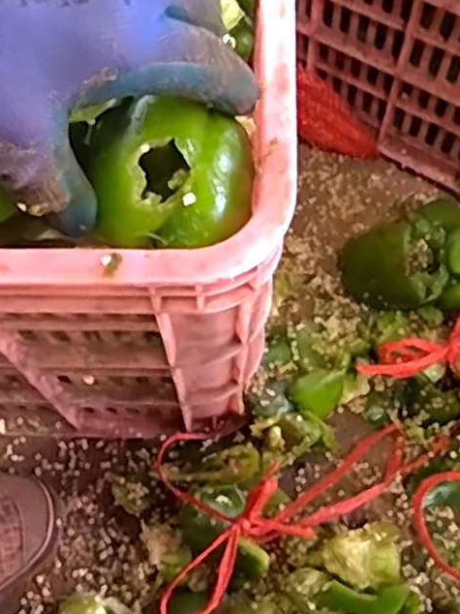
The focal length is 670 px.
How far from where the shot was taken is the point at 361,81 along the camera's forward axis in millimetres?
585

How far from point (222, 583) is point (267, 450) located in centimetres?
10.8

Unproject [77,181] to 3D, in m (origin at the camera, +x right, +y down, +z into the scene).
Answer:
(-0.058, -0.048, 0.259)

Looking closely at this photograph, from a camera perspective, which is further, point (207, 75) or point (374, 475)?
point (374, 475)

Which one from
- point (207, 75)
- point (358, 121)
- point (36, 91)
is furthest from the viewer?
point (358, 121)

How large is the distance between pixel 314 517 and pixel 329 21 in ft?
1.29

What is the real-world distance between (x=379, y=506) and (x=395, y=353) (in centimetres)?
11.4

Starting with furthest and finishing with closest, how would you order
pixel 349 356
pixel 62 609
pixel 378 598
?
pixel 349 356 → pixel 62 609 → pixel 378 598

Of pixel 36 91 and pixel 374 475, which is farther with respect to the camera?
pixel 374 475

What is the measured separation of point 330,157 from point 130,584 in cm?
40.8

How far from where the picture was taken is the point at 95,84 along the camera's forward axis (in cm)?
22.8

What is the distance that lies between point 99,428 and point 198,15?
0.34m

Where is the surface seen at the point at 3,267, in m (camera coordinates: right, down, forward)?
(-0.085, -0.015, 0.254)

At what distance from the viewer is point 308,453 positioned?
0.51m

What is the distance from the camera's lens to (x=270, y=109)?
0.28 m

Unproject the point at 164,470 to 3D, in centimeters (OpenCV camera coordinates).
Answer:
(-4.8, 11.9, 49.0)

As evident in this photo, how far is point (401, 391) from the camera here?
0.53 m

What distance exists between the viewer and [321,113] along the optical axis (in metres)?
0.62

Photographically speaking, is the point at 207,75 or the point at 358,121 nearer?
the point at 207,75

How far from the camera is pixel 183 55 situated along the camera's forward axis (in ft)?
0.78

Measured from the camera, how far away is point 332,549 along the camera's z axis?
43.5cm

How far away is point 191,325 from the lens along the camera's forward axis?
33.1cm

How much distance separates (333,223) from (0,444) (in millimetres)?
337
